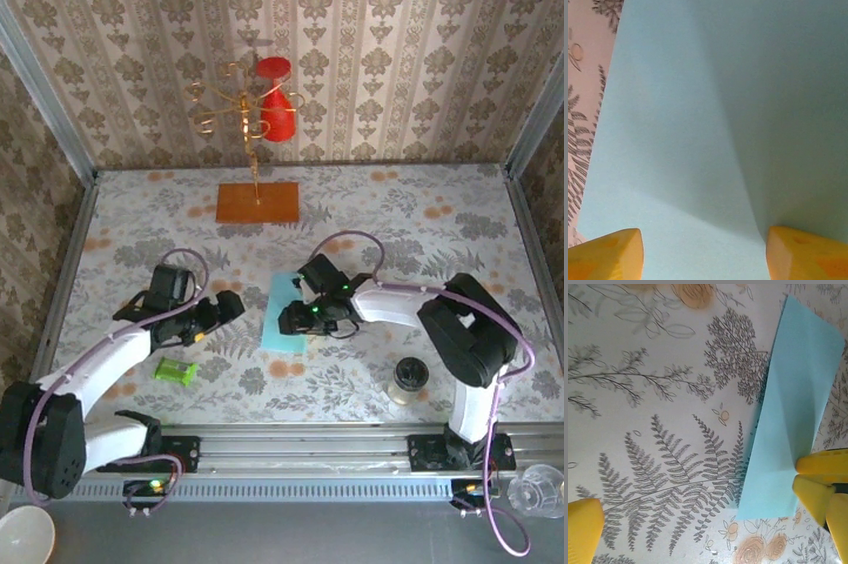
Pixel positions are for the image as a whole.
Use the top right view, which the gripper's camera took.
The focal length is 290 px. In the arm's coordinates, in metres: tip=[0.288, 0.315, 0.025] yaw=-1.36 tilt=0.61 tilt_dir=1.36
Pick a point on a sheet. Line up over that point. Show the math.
Sheet: pixel (757, 89)
Spot straight below the gripper: (719, 227)
Offset right in the image ≈ 0.013 m
Offset up in the image ≈ 0.048 m
Image right, in the arm's axes = (cos(yaw), sin(yaw)) = (cos(-1.36), sin(-1.36)) = (0.209, -0.978)
Image up, in the arm's axes = (-sin(yaw), cos(yaw)) = (0.978, 0.209)
Move = offset right * image right + offset up * image up = 0.013 * (0.209, -0.978) + 0.048 * (0.978, 0.209) = (0.050, -0.003) m
Target = tip + move = (0.288, 0.315) + (0.050, -0.003) = (0.338, 0.312) m
Length of the move = sqrt(0.050^2 + (-0.003)^2) = 0.050 m
Lined up before moving (within 0.02 m)? 0.050 >= 0.02, so no
